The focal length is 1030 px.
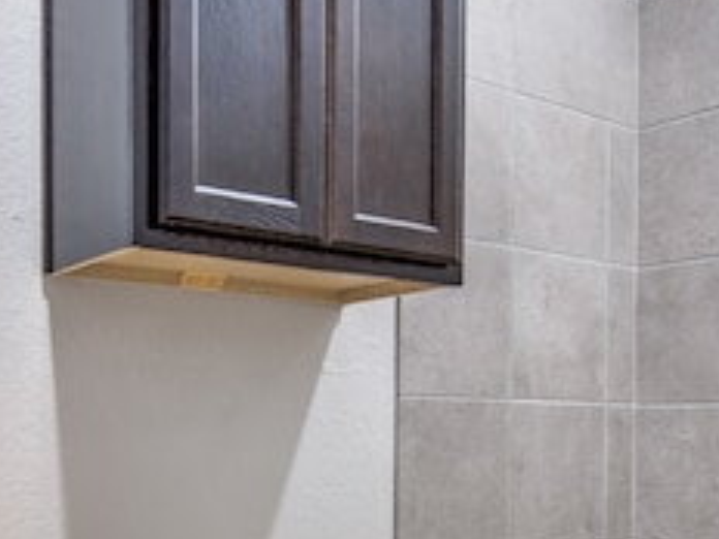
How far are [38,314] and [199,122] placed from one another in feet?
1.32

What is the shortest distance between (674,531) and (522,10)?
1.18 metres

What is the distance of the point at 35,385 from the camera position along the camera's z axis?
1520 mm

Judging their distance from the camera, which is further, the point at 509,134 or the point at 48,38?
the point at 509,134

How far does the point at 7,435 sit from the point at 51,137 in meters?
0.45

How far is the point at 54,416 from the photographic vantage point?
1.53 m

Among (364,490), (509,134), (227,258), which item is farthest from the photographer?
(509,134)

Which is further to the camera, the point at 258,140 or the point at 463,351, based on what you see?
the point at 463,351

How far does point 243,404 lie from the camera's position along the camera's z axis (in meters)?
1.77

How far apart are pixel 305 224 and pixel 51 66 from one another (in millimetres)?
468

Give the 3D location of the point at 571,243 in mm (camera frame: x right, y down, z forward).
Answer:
(457, -46, 2364)

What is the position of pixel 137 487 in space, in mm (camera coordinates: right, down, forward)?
(-360, 354, 1617)

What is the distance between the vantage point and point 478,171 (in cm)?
219

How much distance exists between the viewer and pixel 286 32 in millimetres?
1496

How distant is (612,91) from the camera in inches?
98.7

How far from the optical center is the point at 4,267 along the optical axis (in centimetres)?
151

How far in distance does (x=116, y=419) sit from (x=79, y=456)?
88 millimetres

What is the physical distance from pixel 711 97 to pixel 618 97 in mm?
203

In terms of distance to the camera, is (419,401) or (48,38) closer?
(48,38)

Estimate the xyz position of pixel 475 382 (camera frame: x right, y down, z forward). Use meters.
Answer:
(0.23, 0.24, 2.12)

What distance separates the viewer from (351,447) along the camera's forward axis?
75.3 inches

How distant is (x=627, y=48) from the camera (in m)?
2.56

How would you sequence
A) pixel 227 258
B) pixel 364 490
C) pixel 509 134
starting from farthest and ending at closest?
pixel 509 134 > pixel 364 490 > pixel 227 258
